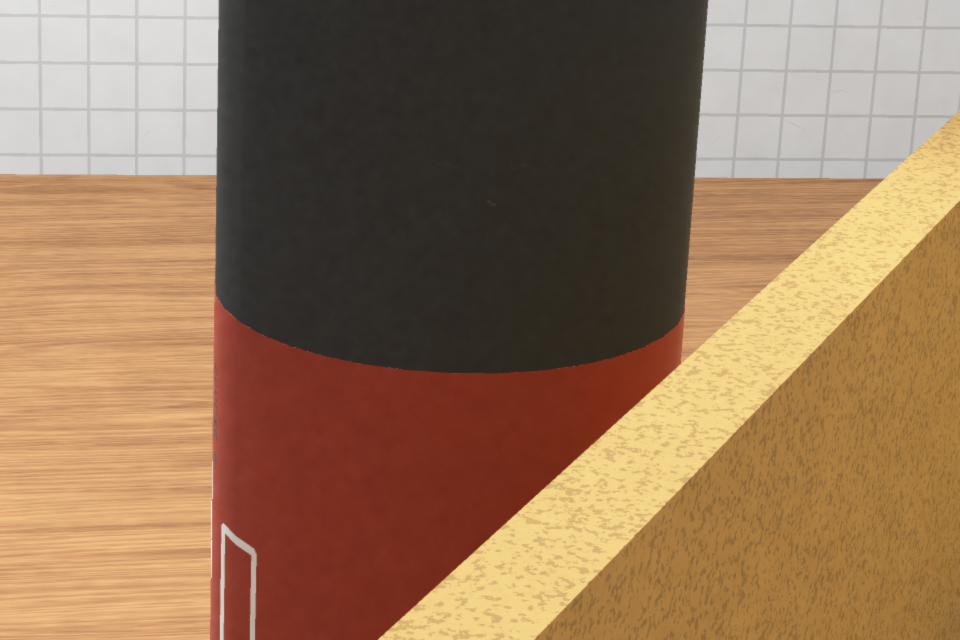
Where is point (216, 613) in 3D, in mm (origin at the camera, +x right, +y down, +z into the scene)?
(-50, 56, 497)

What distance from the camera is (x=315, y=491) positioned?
462mm

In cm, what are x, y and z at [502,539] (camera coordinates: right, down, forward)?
(0.2, 1.9, 22.8)

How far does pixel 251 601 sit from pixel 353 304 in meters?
0.067

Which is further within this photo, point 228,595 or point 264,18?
point 228,595

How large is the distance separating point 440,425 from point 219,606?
0.070 metres

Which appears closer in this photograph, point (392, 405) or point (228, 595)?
point (392, 405)

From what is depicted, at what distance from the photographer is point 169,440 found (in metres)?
2.399

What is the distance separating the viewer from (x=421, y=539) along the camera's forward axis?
0.458 meters

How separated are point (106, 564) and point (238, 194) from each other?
1720 mm

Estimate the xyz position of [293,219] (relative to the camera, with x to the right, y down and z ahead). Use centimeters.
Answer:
(-3.2, -1.7, 44.9)

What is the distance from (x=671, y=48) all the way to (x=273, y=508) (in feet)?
0.357

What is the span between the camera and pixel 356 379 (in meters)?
0.451

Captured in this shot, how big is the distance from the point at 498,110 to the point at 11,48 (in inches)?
108.16

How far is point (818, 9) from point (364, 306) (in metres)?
2.841

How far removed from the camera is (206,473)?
2.331 metres

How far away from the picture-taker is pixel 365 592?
46.4 cm

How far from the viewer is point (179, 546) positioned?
7.167ft

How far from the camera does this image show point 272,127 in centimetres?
44.7

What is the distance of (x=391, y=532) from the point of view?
1.505 feet
